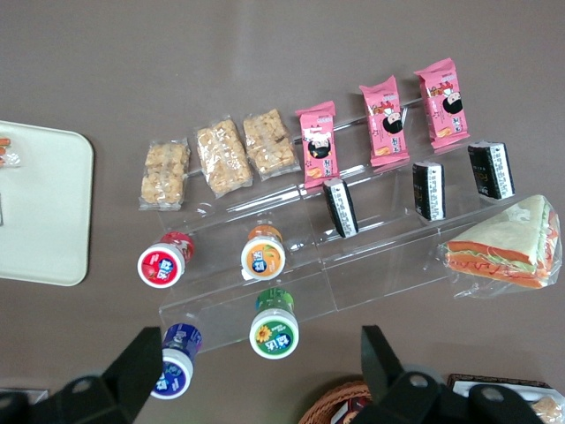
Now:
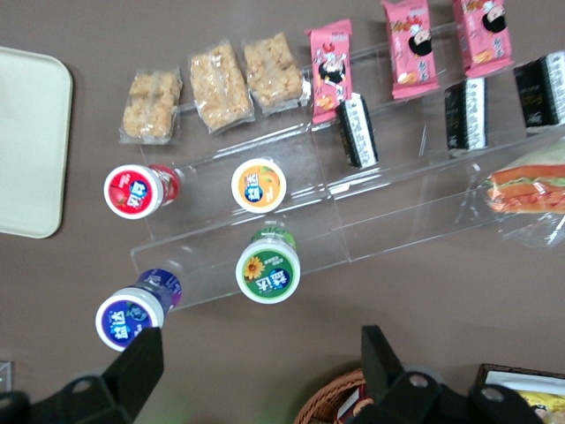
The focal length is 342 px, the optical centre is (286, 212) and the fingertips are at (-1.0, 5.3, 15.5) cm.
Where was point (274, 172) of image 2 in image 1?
[275, 249]
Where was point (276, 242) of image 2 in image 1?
[279, 313]
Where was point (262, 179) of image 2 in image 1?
[266, 255]
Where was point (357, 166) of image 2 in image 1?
[342, 236]
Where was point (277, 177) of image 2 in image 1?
[278, 253]
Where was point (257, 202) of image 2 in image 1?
[262, 272]
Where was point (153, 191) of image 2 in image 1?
[177, 266]
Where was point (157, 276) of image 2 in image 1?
[183, 332]
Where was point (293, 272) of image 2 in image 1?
[293, 335]
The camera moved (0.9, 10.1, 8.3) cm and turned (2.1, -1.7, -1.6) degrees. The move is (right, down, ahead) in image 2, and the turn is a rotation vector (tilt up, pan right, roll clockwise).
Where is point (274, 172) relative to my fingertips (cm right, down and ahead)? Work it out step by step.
Match in image 1: (275, 249)
Lens distortion: small
With the camera's turn undone = (275, 249) rotated by (-2.1, 1.7, 1.6) degrees = (284, 262)
Parallax in y = 262 - 172 = 90 px
Pixels from centre = 262 - 212 = 50 px
Depth = (focal length × move down - pixels from centre × move ahead) / parallax = (342 × 10.1 - 50 × 8.3) / 90 = (3454.2 - 415) / 90 = 3039.2 / 90 = 33.8 cm
Right of the camera = (x - centre x) × depth / focal length = (274 - 286) × 33.8 / 342 = -1.2 cm
Down from the camera = (y - centre y) × depth / focal length = (172 - 212) × 33.8 / 342 = -4.0 cm
Offset = (right, down, depth) - fingertips = (-1.2, -4.0, 33.8) - (-1.0, 5.3, 15.5) = (-0.2, -9.3, 18.3) cm
If I closed now, would that point be between the fingertips? no
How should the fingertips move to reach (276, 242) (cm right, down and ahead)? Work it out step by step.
Match in image 1: (279, 313)
Lens distortion: small
With the camera's turn undone = (279, 313) rotated by (-2.1, 1.7, 1.6) degrees = (286, 327)
Parallax in y = 327 - 242 = 85 px
Pixels from centre = 327 - 212 = 115 px
Depth = (focal length × move down - pixels from centre × move ahead) / parallax = (342 × 10.1 - 115 × 8.3) / 85 = (3454.2 - 954.5) / 85 = 2499.7 / 85 = 29.4 cm
Right of the camera = (x - centre x) × depth / focal length = (276 - 286) × 29.4 / 342 = -0.9 cm
Down from the camera = (y - centre y) × depth / focal length = (242 - 212) × 29.4 / 342 = 2.6 cm
Offset = (right, down, depth) - fingertips = (-0.9, 2.6, 29.4) - (-1.0, 5.3, 15.5) = (0.1, -2.7, 13.9) cm
If I closed now, would that point be between the fingertips? no
